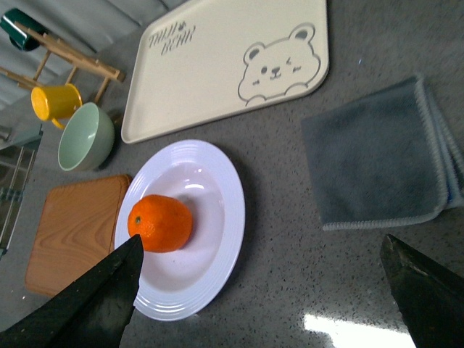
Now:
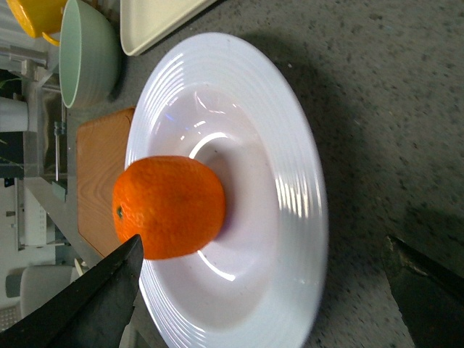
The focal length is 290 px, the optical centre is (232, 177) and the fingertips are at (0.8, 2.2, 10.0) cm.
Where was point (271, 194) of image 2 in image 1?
[220, 216]
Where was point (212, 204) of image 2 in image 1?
[188, 220]
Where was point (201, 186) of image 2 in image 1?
[183, 210]
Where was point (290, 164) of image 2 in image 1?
[232, 200]
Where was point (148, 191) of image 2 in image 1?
[159, 207]
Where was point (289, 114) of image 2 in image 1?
[233, 176]
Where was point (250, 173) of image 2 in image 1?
[208, 208]
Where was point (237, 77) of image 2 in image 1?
[209, 160]
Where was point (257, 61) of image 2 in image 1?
[220, 154]
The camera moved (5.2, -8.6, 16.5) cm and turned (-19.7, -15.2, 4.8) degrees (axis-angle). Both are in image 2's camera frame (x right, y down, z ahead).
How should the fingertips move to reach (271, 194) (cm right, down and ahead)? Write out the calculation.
Match in image 1: (220, 216)
Lens distortion: small
Without the rotation = (220, 216) rotated by (19.7, 15.2, -4.8) degrees = (298, 112)
Shift in y = 112 − 194 = -82 px
Pixels from centre = 112 − 177 = -65 px
Depth = (focal length × move down − pixels from centre × move ahead) / shift = (290 × (-8.6) − (-65) × 16.5) / (-82) = (-2494 − (-1072.5)) / (-82) = -1421.5 / (-82) = 17.3 cm
Right of the camera = (x − centre x) × depth / focal length = (271 − 232) × 17.3 / 290 = 2.3 cm
Down from the camera = (y − centre y) × depth / focal length = (194 − 177) × 17.3 / 290 = 1.0 cm
Offset = (right, down, depth) − fingertips = (2.3, 1.0, 17.3) − (0.8, 2.2, 10.0) = (1.5, -1.2, 7.3) cm
Would closing now pinch that exact spot? no
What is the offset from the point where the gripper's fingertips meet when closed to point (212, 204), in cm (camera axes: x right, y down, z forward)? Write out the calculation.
Match in image 1: (188, 220)
Lens distortion: small
Without the rotation = (188, 220) rotated by (19.7, 15.2, -4.8) degrees = (266, 119)
Shift in y = 119 − 204 = -85 px
Pixels from centre = 119 − 177 = -58 px
Depth = (focal length × move down − pixels from centre × move ahead) / shift = (290 × (-8.6) − (-58) × 16.5) / (-85) = (-2494 − (-957)) / (-85) = -1537 / (-85) = 18.1 cm
Right of the camera = (x − centre x) × depth / focal length = (212 − 232) × 18.1 / 290 = -1.2 cm
Down from the camera = (y − centre y) × depth / focal length = (204 − 177) × 18.1 / 290 = 1.7 cm
Offset = (right, down, depth) − fingertips = (-1.2, 1.7, 18.1) − (0.8, 2.2, 10.0) = (-2.0, -0.5, 8.1) cm
Would closing now pinch that exact spot? no
